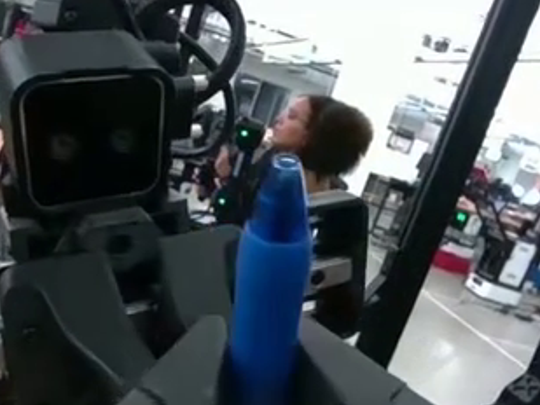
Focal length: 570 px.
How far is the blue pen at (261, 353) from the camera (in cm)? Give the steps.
Real size ≈ 1.0 cm
Endpoints: (229, 349), (295, 359)
Size in pixels = √((295 − 229)² + (359 − 349)²) = 67 px
Distance = focal length × real size / size in pixels = 570 × 1.0 / 67 = 8.5 cm
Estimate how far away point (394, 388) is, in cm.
7.4
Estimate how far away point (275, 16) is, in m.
4.866
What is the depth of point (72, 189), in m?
0.185
